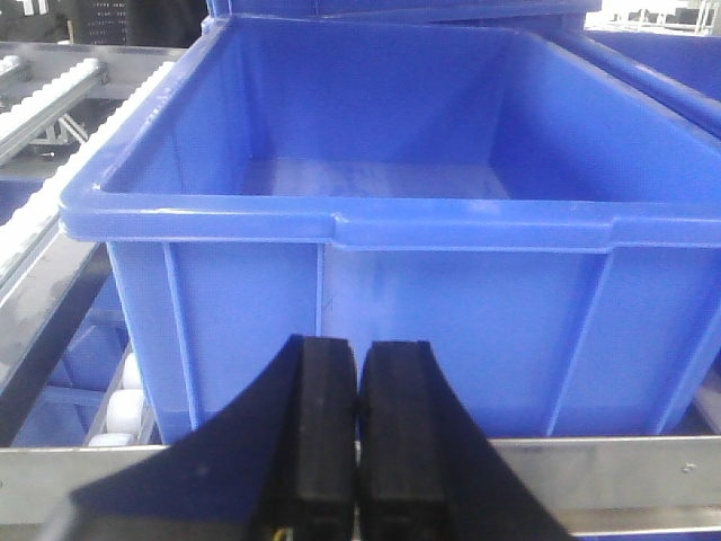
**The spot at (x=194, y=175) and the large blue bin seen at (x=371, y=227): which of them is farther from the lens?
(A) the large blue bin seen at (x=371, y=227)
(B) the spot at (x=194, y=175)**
(B)

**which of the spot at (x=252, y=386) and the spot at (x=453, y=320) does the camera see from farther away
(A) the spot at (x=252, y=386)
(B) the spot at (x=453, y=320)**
(B)

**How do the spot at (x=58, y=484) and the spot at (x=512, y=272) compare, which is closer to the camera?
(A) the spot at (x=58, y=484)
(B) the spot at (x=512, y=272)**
(B)

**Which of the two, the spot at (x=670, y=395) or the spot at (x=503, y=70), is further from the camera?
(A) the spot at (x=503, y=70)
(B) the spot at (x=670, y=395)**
(A)

